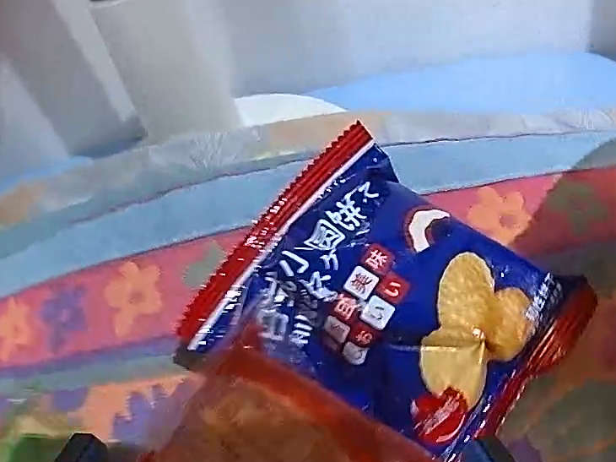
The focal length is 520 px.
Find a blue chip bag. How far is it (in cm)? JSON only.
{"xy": [417, 317], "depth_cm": 14.4}
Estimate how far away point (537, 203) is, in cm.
19.6
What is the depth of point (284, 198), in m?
0.173
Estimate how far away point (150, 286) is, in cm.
20.8
